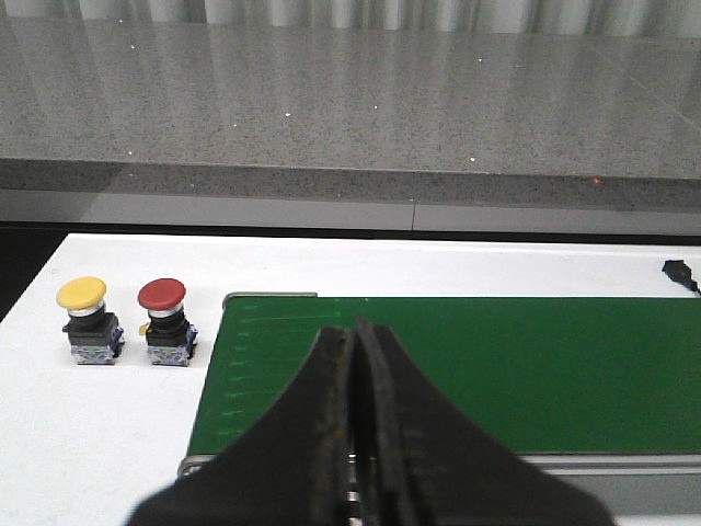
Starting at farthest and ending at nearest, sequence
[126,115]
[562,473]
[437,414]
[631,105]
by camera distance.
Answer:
[631,105], [126,115], [562,473], [437,414]

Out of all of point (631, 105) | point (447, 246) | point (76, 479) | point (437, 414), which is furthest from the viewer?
point (631, 105)

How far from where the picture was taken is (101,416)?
43.8cm

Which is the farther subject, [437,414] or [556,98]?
[556,98]

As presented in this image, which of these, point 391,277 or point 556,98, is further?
point 556,98

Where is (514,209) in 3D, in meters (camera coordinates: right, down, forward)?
(0.191, -0.034, 0.633)

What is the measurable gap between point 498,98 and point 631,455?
560 mm

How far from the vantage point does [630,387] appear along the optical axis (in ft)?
1.265

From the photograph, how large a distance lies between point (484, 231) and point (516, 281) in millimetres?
85

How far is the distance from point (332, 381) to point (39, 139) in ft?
2.203

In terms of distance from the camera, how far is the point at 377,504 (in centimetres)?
8.2

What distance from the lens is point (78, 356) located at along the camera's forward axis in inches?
18.78

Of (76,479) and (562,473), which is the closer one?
(562,473)

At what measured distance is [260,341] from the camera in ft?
1.366

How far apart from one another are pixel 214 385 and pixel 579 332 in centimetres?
28.5

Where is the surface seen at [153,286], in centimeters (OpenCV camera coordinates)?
(-16.8, 4.1, 45.9)

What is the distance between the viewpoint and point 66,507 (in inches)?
14.76

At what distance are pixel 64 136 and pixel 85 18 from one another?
2.022 ft

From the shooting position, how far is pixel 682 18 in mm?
1091

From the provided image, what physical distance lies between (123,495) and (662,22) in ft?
4.036

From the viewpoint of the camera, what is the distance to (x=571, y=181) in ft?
1.971

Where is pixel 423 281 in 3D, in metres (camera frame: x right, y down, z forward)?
(0.079, 0.047, 0.590)

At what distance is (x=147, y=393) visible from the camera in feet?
1.503
